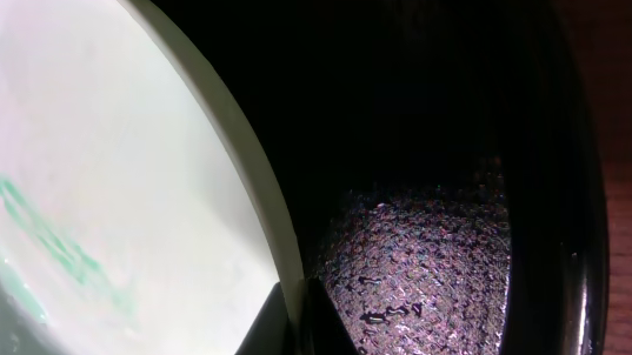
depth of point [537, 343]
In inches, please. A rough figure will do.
4 inches.

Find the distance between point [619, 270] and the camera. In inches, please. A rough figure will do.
4 inches.

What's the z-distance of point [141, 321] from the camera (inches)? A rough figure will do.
5 inches.

